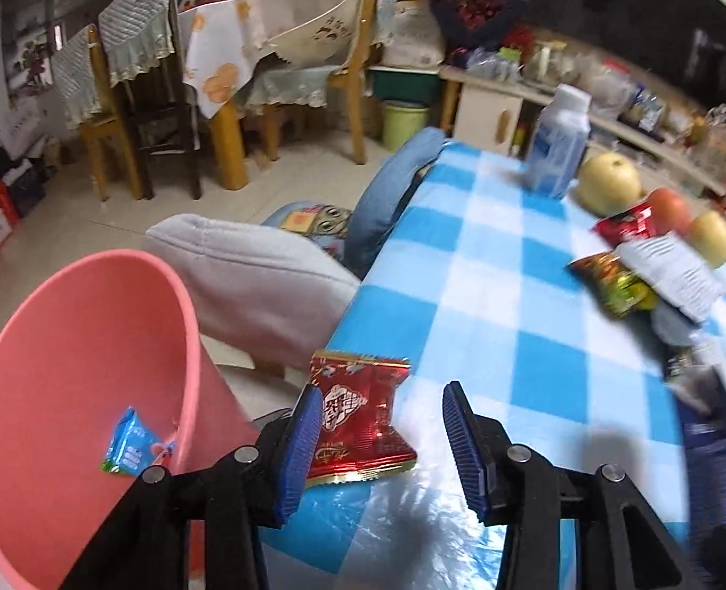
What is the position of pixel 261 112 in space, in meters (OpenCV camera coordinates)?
(-0.448, -0.793, 1.211)

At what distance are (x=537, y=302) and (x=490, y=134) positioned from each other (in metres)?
1.214

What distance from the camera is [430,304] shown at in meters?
0.214

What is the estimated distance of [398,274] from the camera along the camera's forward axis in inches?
9.15

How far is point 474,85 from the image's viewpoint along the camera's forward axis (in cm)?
103.4

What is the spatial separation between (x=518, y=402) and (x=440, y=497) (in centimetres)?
7.2

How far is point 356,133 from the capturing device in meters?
1.252

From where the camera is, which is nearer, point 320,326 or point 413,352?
point 413,352

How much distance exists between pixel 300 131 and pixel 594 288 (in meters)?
1.655

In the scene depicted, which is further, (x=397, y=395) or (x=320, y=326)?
(x=320, y=326)

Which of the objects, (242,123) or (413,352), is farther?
(242,123)

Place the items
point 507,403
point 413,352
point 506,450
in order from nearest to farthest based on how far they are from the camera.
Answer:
1. point 506,450
2. point 507,403
3. point 413,352

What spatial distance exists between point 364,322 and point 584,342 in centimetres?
15.6

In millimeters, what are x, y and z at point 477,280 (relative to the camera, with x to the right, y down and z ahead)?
(84, -11, 230)

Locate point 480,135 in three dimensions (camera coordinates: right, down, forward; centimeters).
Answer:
(47.6, -66.7, 117.7)

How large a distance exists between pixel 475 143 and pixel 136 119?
4.729 ft

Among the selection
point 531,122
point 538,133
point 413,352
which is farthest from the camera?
point 531,122

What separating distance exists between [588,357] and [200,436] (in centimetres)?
23.1

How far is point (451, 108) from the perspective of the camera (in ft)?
3.831

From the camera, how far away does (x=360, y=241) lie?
1.081ft

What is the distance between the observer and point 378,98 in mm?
1319

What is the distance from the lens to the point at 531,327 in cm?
20.0

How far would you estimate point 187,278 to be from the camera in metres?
0.261
